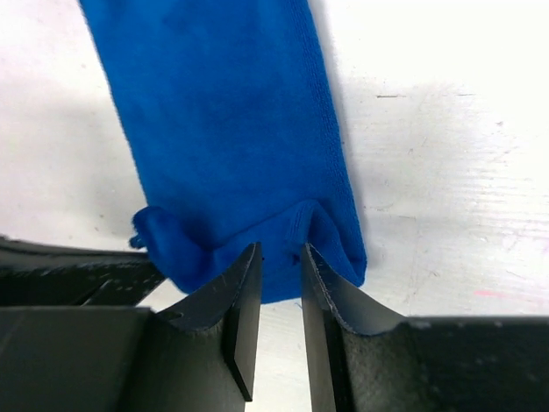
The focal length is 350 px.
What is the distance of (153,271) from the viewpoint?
8.06 inches

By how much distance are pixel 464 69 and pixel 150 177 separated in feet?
0.645

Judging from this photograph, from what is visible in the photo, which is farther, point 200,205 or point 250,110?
point 200,205

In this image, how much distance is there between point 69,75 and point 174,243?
0.482ft

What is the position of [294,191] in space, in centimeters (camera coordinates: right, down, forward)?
(1.1, -0.8, 20.0)

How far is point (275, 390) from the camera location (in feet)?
0.877

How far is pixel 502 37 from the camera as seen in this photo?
14.2cm

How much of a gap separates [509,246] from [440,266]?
34mm

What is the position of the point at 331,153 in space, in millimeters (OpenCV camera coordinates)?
(30, -27, 180)

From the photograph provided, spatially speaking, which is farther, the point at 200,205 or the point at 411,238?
the point at 200,205

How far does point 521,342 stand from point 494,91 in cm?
15.4

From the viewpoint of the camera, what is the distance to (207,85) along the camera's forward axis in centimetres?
19.9

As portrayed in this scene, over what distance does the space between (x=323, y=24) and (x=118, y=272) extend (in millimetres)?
166

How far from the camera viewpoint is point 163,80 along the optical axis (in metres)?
0.210

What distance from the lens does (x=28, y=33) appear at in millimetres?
245

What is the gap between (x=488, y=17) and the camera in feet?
0.467

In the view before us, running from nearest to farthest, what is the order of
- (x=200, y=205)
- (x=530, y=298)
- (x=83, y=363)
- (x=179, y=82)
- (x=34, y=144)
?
(x=83, y=363) < (x=530, y=298) < (x=179, y=82) < (x=200, y=205) < (x=34, y=144)

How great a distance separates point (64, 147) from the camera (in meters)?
0.268

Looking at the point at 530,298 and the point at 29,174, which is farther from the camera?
the point at 29,174

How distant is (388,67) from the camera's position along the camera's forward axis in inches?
6.42

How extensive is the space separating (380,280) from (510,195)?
0.266ft

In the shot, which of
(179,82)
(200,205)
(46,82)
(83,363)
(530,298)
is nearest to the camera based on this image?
(83,363)

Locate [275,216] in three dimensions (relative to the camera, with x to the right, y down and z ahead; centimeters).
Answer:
(0.1, 0.6, 20.5)
